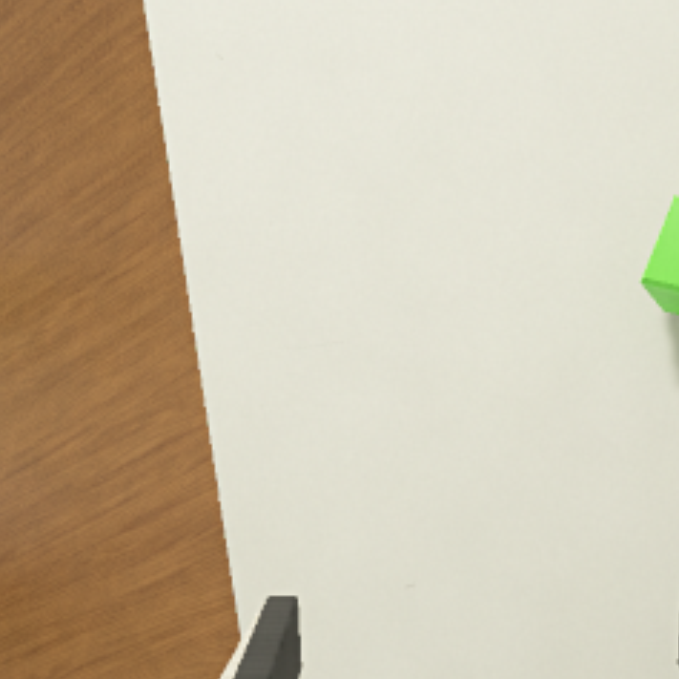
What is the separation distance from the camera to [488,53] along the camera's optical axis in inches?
10.71

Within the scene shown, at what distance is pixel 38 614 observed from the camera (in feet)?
5.066

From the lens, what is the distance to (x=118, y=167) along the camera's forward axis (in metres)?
1.806

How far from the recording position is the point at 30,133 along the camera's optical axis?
6.708 feet

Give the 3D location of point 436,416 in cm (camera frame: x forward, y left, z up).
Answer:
(24.2, -2.8, -2.2)

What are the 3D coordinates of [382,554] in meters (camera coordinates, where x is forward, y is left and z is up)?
(0.239, -0.013, -0.061)

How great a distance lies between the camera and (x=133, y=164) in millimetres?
1780

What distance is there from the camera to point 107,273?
67.83 inches

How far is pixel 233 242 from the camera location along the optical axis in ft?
1.035

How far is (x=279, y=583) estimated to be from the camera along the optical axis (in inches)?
10.13

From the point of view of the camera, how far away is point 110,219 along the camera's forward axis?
1.770m
